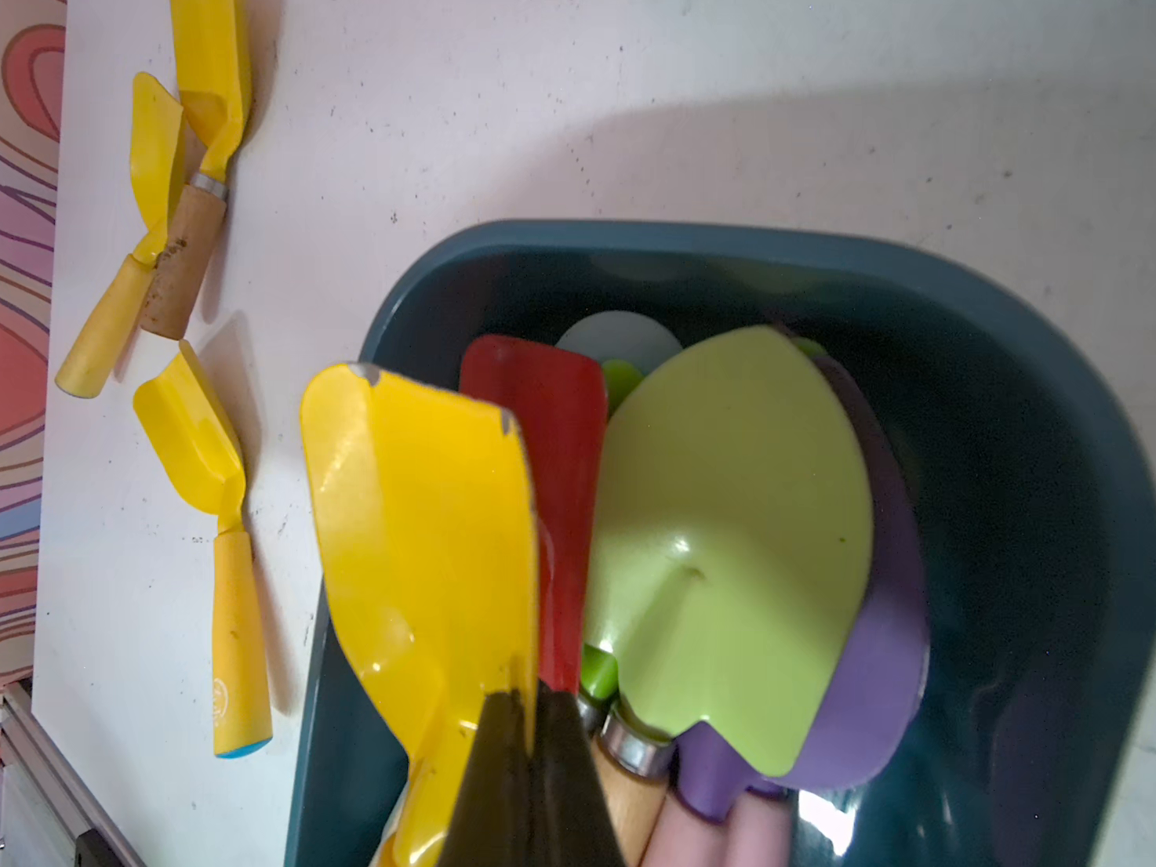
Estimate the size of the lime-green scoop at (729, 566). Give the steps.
True size ~ 9.0 cm
Endpoints: (713, 725), (754, 328)
Size in the image = sqrt((754 - 713)**2 + (725 - 328)**2) = 399 px
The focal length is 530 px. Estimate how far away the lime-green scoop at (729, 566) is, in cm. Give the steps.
Distance = focal length * true size / size in the image = 530 * 9.0 / 399 = 12.0 cm
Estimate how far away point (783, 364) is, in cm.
11.9
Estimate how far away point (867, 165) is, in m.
0.143
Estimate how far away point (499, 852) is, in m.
0.061
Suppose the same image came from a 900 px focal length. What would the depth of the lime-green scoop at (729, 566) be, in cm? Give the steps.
Distance = focal length * true size / size in the image = 900 * 9.0 / 399 = 20.3 cm
